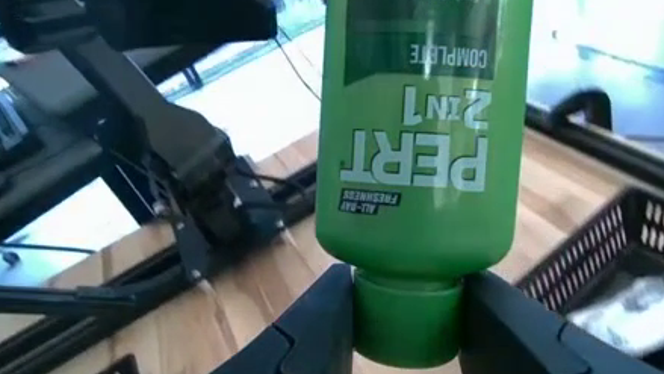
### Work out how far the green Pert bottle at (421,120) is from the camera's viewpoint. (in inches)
~3.2 in

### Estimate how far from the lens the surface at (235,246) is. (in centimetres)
~57.0 cm

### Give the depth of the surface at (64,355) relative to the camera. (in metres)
~0.547 m

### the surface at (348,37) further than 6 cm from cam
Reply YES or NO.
YES

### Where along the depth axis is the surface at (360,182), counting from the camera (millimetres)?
~86 mm

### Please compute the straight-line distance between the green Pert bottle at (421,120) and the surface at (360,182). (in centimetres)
~1.5 cm

